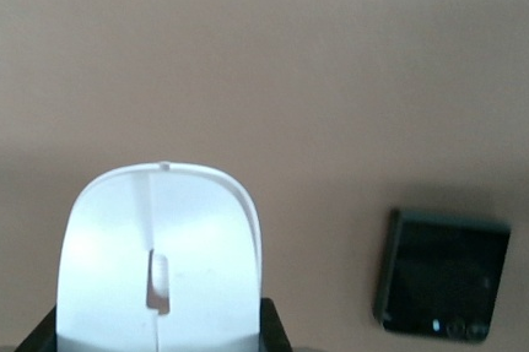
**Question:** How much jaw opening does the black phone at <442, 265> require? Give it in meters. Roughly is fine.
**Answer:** 0.07 m

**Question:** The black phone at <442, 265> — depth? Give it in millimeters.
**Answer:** 304 mm

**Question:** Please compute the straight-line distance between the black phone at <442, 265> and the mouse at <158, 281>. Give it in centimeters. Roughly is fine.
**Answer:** 25 cm

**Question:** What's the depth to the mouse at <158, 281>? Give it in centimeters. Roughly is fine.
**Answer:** 13 cm

